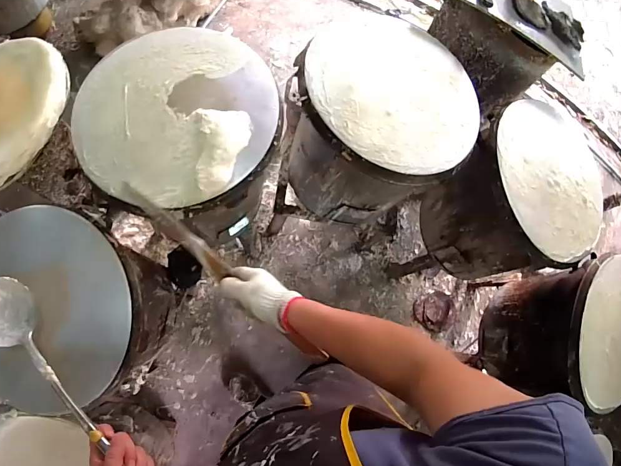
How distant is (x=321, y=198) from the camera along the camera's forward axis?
105.3cm

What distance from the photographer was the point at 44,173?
30.82 inches

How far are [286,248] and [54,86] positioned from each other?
3.396 feet

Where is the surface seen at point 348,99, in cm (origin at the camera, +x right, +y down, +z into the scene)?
(8.3, -25.4, 71.4)

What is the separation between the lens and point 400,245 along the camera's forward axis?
1.59 m

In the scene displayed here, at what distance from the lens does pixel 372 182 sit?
0.87 m

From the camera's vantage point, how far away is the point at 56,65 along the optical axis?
60.7 cm

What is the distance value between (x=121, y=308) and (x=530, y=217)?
84.2cm

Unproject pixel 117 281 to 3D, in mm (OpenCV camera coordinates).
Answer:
(-316, 84, 575)

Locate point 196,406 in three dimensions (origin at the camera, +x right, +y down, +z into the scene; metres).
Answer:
(-0.402, 0.671, 1.311)

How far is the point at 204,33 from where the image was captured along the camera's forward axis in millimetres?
693

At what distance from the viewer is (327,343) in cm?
48.1

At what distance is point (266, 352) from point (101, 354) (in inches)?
34.73

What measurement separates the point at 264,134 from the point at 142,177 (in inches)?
8.99

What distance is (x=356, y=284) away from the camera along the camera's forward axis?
4.940ft

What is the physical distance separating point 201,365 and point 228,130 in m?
1.00

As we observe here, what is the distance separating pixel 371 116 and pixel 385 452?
0.60 m

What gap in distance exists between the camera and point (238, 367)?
136.7cm
